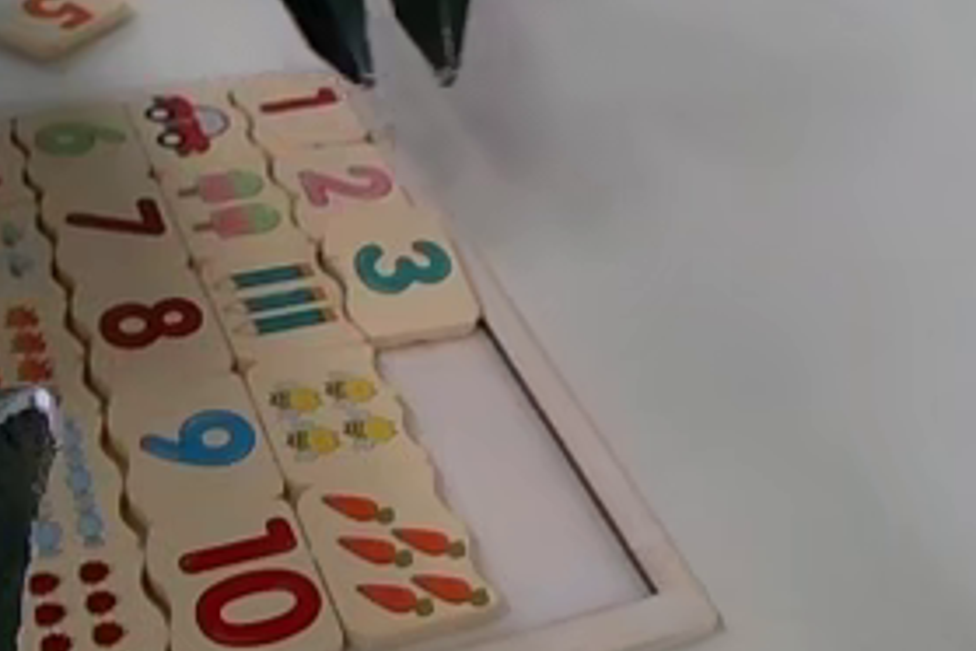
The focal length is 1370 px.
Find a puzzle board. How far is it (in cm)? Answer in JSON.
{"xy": [337, 519], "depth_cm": 24.9}
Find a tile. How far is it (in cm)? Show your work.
Pixel: (236, 582)
Edges: (174, 618), (316, 570)
Span in pixels = sqrt((316 - 174)^2 + (618 - 570)^2) = 150 px
Physical span: about 2.6 cm
Distance = focal length * physical span / span in pixels = 1370 * 2.6 / 150 = 23.7 cm
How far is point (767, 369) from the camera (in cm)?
29.5
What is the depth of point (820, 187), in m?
0.349
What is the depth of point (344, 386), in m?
0.276
